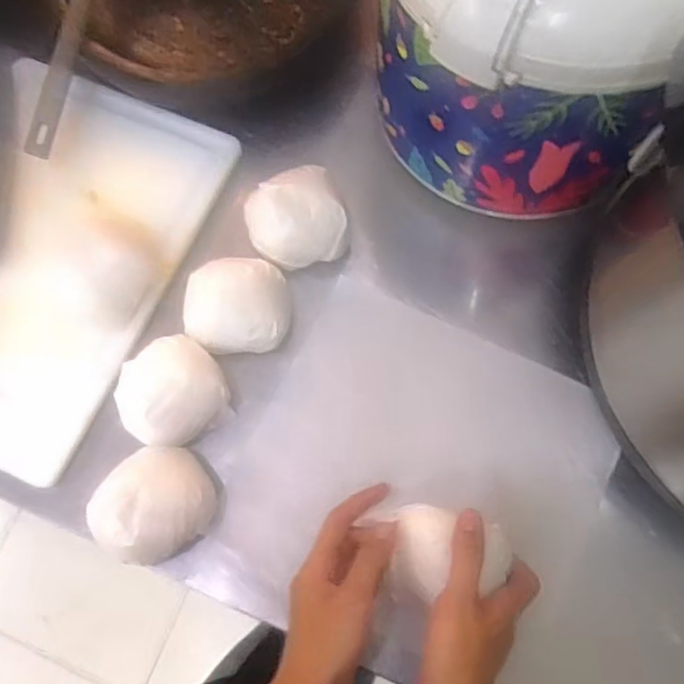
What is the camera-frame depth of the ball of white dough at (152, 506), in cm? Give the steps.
Opposite edges: (102, 547), (203, 463)
Real span parallel to the image plane ≈ 9.8 cm
Apparent span = √((203 − 102)² + (547 − 463)²) = 131 px
Focal length ≈ 630 px
Depth = focal length × real span / apparent span = 630 × 9.8 / 131 = 47.1 cm
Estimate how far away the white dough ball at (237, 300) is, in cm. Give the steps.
Opposite edges: (182, 307), (292, 307)
Real span parallel to the image plane ≈ 9.3 cm
Apparent span = 292 − 182 = 110 px
Depth = focal length × real span / apparent span = 630 × 9.3 / 110 = 53.3 cm
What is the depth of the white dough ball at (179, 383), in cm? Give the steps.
Opposite edges: (113, 392), (230, 392)
Real span parallel to the image plane ≈ 9.3 cm
Apparent span = 230 − 113 = 117 px
Depth = focal length × real span / apparent span = 630 × 9.3 / 117 = 50.1 cm
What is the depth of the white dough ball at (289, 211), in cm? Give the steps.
Opposite edges: (298, 166), (298, 269)
Real span parallel to the image plane ≈ 8.9 cm
Apparent span = 269 − 166 = 103 px
Depth = focal length × real span / apparent span = 630 × 8.9 / 103 = 54.4 cm
